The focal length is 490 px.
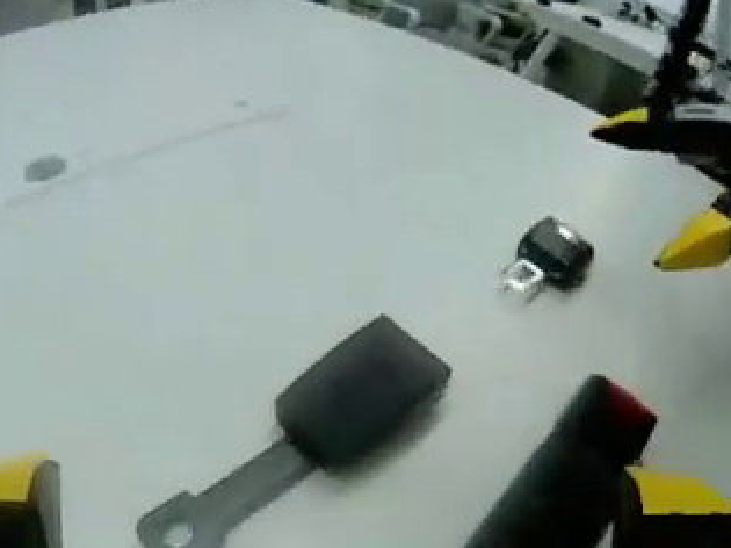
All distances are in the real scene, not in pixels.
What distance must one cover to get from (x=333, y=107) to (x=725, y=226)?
41.2 cm

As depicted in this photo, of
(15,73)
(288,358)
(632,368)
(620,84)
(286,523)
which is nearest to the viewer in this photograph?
(286,523)

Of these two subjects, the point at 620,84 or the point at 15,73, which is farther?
the point at 620,84

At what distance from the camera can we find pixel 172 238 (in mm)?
314

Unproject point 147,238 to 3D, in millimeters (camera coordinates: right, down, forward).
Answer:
(-147, -23, 309)

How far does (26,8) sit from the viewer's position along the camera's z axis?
2.14m

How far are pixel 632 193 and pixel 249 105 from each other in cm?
43.7

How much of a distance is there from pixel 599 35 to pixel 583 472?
6.874 feet

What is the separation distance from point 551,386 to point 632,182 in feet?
1.21

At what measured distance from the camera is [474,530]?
19.9 cm

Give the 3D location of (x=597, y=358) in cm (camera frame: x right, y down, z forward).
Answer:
(15.2, 5.7, 29.3)

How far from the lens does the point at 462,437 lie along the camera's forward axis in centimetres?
23.8

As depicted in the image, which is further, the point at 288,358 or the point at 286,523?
the point at 288,358

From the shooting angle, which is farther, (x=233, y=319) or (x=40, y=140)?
(x=40, y=140)

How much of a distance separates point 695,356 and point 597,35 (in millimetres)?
1942

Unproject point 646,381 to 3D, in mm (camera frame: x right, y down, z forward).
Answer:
(187, 74, 284)

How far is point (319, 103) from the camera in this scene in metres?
0.53

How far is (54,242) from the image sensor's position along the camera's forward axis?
0.29 meters

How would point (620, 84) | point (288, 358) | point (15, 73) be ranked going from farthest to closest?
point (620, 84) → point (15, 73) → point (288, 358)

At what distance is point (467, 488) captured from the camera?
0.707 ft

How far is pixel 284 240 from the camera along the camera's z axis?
333 mm

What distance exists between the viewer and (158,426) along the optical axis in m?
0.21

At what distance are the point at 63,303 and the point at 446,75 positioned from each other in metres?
0.62
